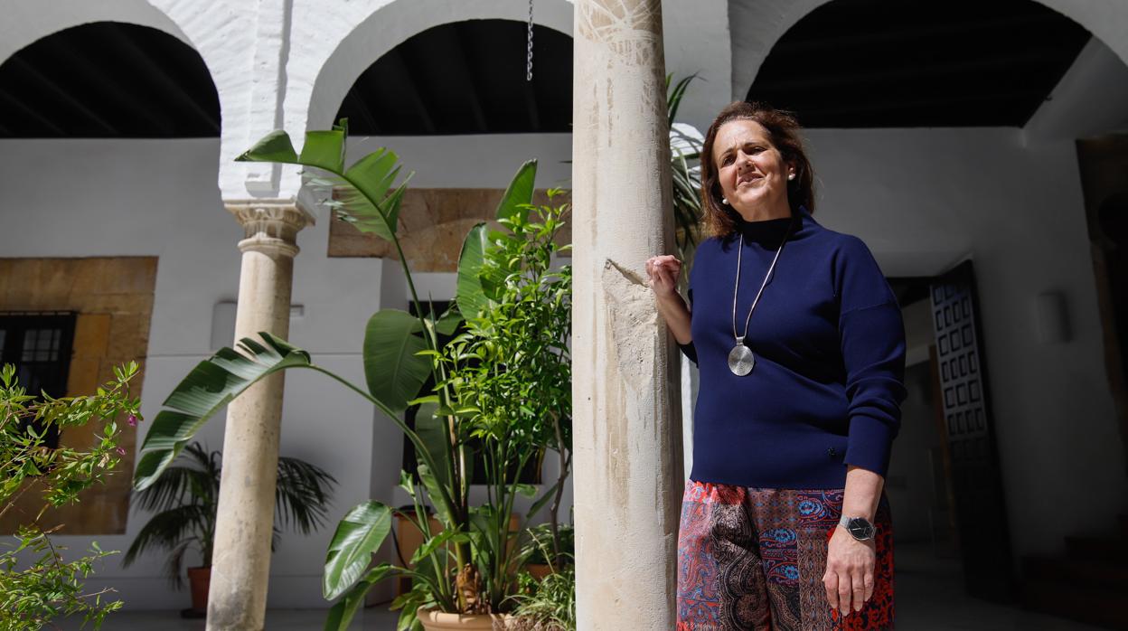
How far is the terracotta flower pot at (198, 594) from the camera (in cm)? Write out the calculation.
Edge pixels: (198, 566), (197, 616)
True size ≈ 38.4 cm
Apparent size = √((198 − 197)² + (616 − 566)²) = 50 px
Focal length ≈ 820 px
Distance from the camera = focal length × true size ÷ apparent size = 820 × 38.4 ÷ 50 = 629.8 cm
